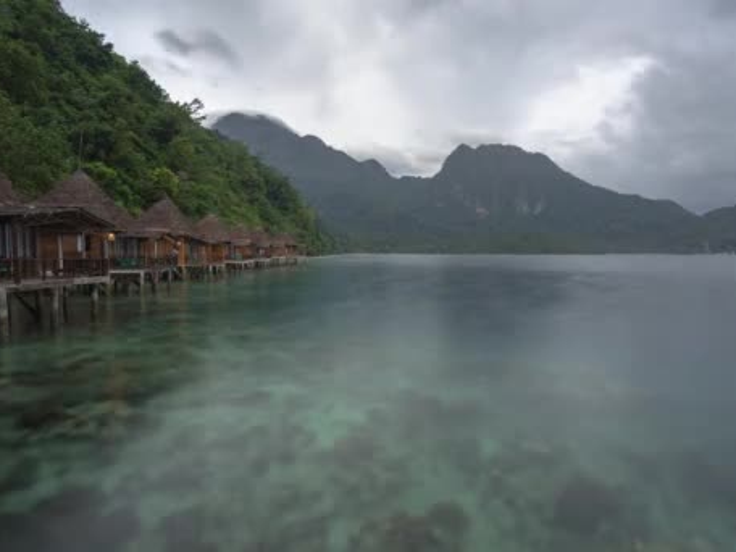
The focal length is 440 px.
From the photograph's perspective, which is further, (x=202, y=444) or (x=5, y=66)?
(x=5, y=66)

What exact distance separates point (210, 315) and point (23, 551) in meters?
15.5

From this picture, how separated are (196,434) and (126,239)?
26.0 meters

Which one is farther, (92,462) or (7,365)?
(7,365)

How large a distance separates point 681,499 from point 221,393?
8327 millimetres

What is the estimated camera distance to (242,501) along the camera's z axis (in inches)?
214

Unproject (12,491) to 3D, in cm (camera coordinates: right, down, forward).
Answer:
(-434, 265, 572)

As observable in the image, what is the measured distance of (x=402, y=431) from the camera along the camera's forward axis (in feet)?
25.0

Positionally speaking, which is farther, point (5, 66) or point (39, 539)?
point (5, 66)

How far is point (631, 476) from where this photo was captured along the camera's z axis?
595 cm

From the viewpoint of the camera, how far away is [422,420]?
8140 millimetres

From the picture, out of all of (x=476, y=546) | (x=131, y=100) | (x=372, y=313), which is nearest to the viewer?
(x=476, y=546)

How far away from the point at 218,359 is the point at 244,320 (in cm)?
637

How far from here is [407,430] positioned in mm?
7681

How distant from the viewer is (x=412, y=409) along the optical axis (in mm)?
8744

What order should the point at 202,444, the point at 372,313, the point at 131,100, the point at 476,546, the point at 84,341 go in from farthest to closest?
the point at 131,100, the point at 372,313, the point at 84,341, the point at 202,444, the point at 476,546

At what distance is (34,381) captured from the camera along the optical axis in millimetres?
10003

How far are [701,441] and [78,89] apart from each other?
52.5 m

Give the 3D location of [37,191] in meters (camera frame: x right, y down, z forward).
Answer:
(-17.48, -4.51, 24.76)

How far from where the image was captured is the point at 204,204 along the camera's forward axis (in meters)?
50.0

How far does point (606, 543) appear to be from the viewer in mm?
4496

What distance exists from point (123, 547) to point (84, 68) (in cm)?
5948

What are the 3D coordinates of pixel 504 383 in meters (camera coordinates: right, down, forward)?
(3.37, 2.63, 10.52)
